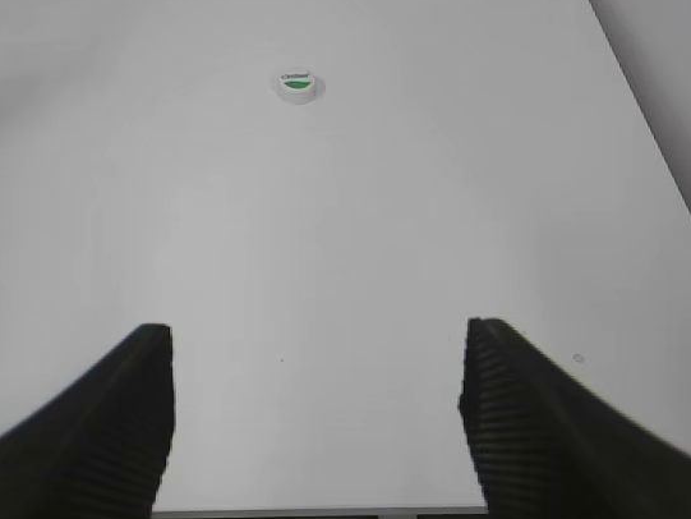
> Checking: how far is the surface at (528, 439) from the surface at (358, 124)?
16.3 inches
> Checking: how far is the surface at (219, 398) from the surface at (623, 367)?
9.5 inches
> Checking: how far is the surface at (196, 132) from the surface at (376, 1)?
9.1 inches
> distance camera the surface at (325, 125)
18.9 inches
> Estimate how far from the lens the surface at (623, 367) is.
15.4 inches
> If you measured from the camera, how much farther would the surface at (196, 132) be than the surface at (219, 398)?
4.4 inches
> Need depth of the surface at (528, 439) from the camera.
3.6 inches
